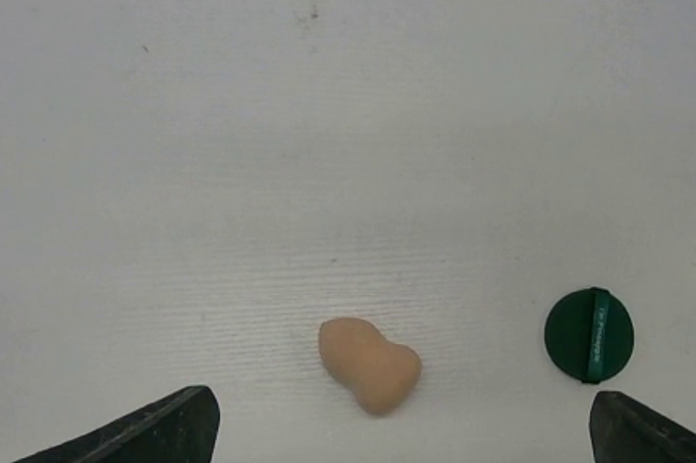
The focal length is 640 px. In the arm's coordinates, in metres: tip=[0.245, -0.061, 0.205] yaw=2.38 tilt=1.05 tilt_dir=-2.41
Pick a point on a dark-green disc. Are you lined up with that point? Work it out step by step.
Dark-green disc: pixel (587, 325)
Spot straight below the gripper: (367, 417)
Gap right in the image ≈ 0.120 m
Gap up in the image ≈ 0.051 m
Image right, in the arm's axes = (cos(yaw), sin(yaw)) = (cos(2.38), sin(2.38)) = (-0.724, 0.690)
Image up, in the arm's axes = (-sin(yaw), cos(yaw)) = (-0.690, -0.724)
Move = gap right * image right + gap up * image up = 0.120 * (-0.724, 0.690) + 0.051 * (-0.690, -0.724) = (-0.122, 0.046) m
Target = tip + move = (0.245, -0.061) + (-0.122, 0.046) = (0.123, -0.015) m
Length of the move = sqrt((-0.122)^2 + 0.046^2) = 0.130 m
Lined up (within 0.02 m)? 0.130 >= 0.02, so no
